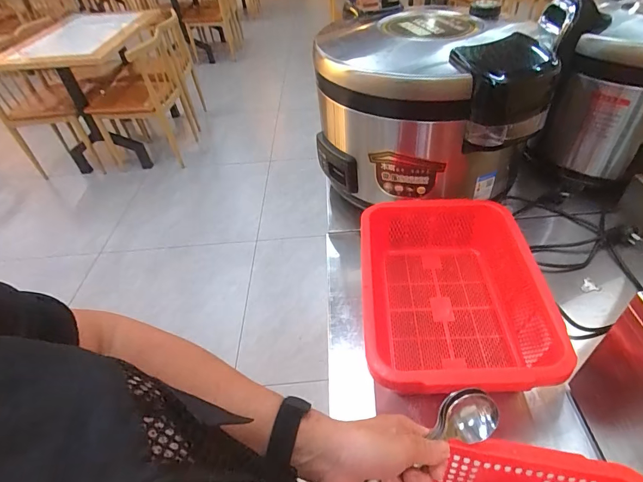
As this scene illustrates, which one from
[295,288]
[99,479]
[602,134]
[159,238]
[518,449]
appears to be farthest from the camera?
[159,238]

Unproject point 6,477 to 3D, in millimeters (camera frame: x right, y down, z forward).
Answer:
(-114, 87, 149)

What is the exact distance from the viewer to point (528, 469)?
1.193 feet

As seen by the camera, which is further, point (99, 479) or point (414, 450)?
point (414, 450)

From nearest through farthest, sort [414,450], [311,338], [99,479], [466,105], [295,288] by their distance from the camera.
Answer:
[99,479]
[414,450]
[466,105]
[311,338]
[295,288]

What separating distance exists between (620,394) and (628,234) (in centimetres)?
35.2

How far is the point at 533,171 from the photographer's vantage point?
2.819ft

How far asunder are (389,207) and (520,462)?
1.366ft

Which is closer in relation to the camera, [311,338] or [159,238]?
[311,338]

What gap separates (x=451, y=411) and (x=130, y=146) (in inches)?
109.60

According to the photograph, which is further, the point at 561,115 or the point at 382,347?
the point at 561,115

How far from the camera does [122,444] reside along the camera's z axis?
0.18 m

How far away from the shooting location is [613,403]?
1.532 feet

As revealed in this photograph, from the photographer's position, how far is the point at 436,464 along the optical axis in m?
0.34

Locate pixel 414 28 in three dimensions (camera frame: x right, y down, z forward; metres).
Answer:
(0.175, -0.400, 0.685)

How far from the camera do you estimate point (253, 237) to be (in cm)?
192.2

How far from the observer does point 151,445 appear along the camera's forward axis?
0.19m

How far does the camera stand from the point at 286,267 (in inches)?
72.50

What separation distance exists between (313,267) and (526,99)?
1.43m

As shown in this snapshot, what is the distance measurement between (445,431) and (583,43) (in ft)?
2.41

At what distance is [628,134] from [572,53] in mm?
224

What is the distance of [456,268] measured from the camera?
655mm

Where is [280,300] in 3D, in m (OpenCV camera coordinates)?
(-0.175, 0.261, 1.653)
